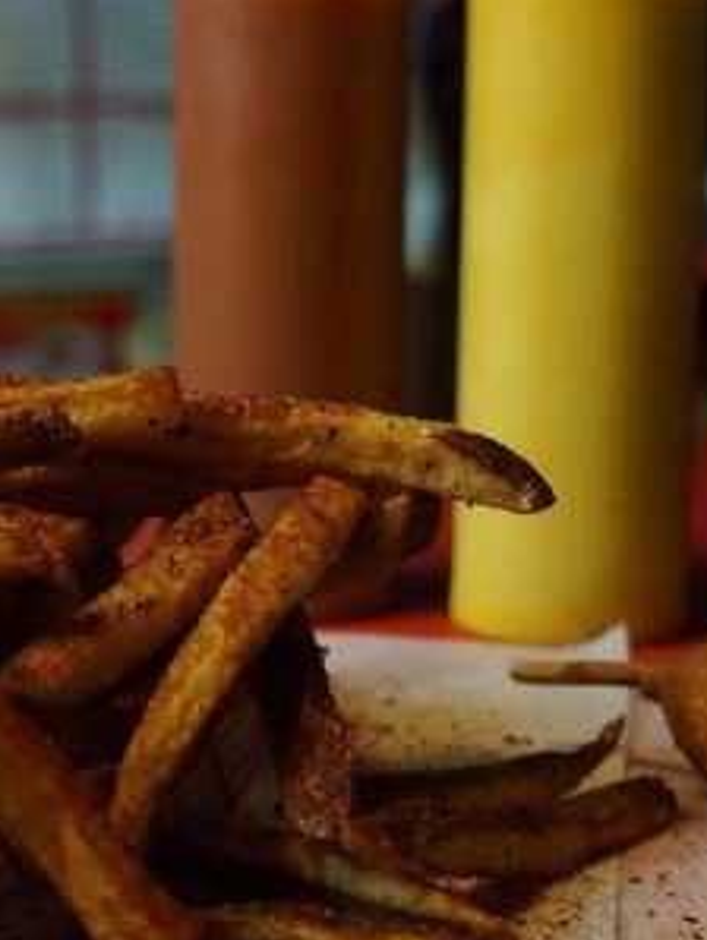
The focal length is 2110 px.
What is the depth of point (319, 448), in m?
0.348
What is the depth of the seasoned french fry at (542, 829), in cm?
35.4
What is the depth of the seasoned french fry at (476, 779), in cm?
36.7
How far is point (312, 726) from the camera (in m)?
0.333
